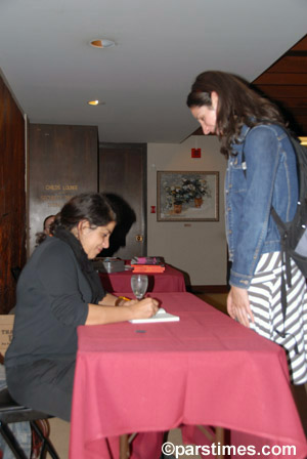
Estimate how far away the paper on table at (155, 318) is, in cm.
173.6
